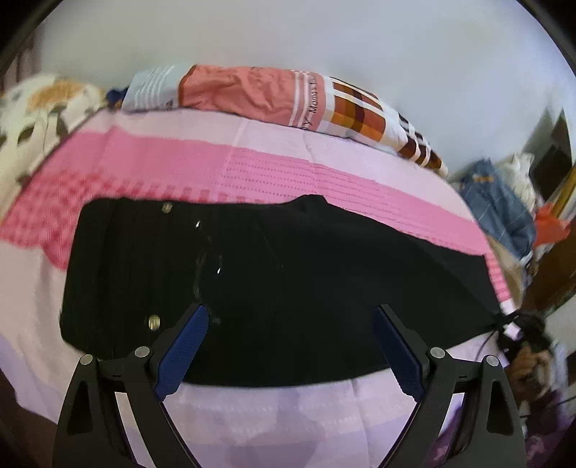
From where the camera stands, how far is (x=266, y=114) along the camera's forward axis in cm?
45.7

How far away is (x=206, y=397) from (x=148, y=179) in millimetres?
290

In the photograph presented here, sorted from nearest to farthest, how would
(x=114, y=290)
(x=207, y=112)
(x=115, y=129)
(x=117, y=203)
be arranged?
(x=114, y=290), (x=117, y=203), (x=115, y=129), (x=207, y=112)

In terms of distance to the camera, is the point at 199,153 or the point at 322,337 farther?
the point at 199,153

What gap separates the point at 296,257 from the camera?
9.38 inches

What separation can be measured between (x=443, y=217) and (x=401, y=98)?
43.5 centimetres

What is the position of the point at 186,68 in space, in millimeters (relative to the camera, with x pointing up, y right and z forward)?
(463, -272, 401)

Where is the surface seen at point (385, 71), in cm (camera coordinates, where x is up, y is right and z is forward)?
(53.7, 30.2, 48.9)

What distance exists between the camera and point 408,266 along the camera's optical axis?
0.293 metres

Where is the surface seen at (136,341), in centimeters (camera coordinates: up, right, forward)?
(-8.1, -12.6, 13.7)

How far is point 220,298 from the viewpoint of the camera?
0.618 ft

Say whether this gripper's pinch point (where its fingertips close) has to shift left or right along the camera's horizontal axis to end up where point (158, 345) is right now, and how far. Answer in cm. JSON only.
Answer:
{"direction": "left", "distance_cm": 5.3}

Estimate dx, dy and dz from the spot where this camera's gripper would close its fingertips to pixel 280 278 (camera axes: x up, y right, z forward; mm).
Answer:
(-1, -9, 90)

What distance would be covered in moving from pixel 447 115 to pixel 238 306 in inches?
37.53

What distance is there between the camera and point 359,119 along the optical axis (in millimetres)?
487

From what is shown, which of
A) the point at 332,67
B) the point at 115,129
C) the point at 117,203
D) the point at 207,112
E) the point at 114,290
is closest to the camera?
the point at 114,290

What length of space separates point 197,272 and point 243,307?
53 millimetres

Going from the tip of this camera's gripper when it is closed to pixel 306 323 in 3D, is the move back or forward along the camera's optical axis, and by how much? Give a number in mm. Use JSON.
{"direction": "forward", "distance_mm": 76}

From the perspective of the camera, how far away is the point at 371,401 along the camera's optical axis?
17.6 cm

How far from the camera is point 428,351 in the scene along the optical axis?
2.66 inches

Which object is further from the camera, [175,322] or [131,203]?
[131,203]

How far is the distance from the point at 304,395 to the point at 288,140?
452 millimetres

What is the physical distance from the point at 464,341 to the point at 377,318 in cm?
32.2

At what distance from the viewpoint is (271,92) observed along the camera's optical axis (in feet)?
1.421

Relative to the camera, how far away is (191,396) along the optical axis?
5.53 inches

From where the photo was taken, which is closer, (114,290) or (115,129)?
(114,290)

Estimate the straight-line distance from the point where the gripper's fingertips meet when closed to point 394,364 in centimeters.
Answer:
7.2
